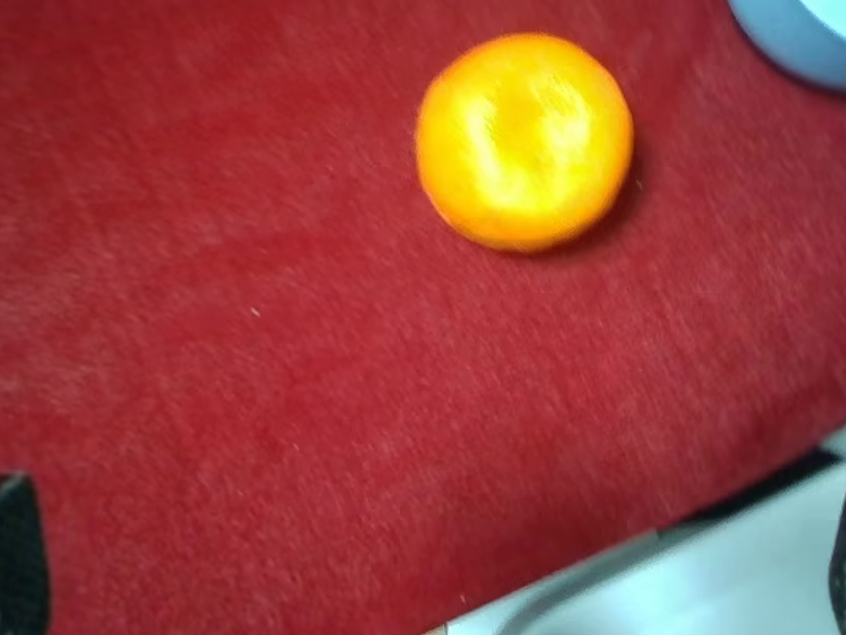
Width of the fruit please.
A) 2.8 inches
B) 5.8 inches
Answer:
A)
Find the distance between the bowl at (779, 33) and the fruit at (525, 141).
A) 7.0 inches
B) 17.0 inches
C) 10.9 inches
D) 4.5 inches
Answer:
D)
